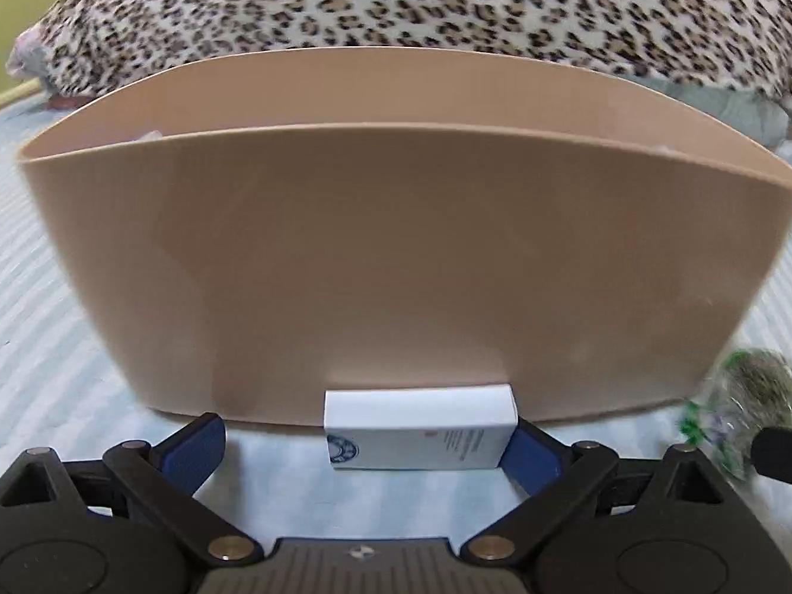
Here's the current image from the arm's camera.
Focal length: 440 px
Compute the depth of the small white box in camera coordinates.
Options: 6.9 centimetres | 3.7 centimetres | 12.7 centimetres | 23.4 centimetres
12.7 centimetres
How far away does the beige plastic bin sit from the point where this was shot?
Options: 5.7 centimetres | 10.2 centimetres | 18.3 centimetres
10.2 centimetres
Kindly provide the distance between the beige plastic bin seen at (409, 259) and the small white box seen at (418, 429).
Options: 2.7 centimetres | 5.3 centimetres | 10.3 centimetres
5.3 centimetres
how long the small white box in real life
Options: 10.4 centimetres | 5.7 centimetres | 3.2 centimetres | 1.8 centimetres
5.7 centimetres
